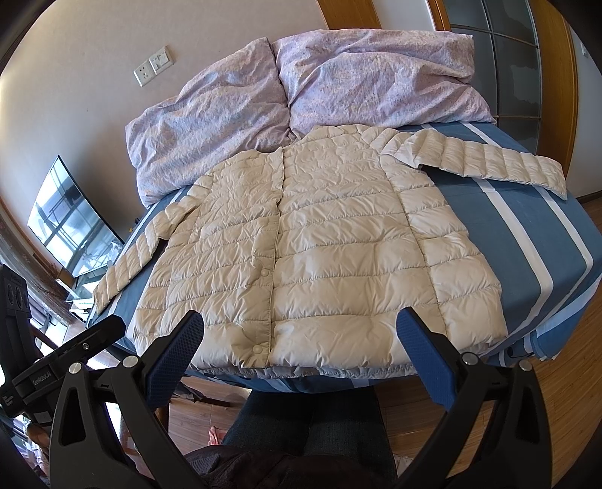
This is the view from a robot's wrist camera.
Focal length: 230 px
Estimate depth: point (313,68).
Its depth is about 47.2 centimetres.
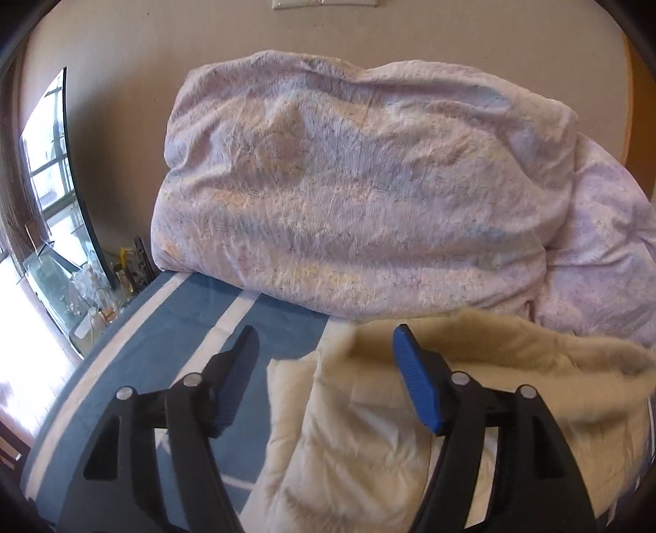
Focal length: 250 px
Estimate depth: point (359,62).
Its depth is about 26.9 centimetres.
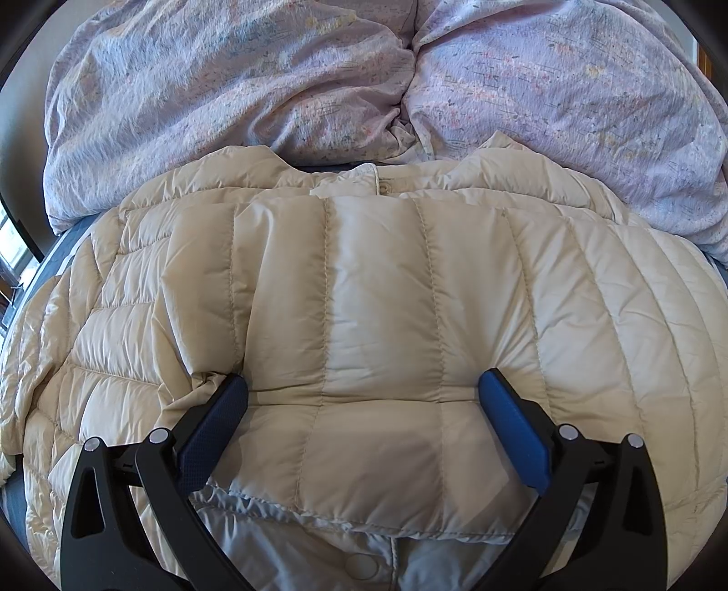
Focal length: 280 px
Estimate depth: point (365,73).
Its depth is about 18.1 centimetres.
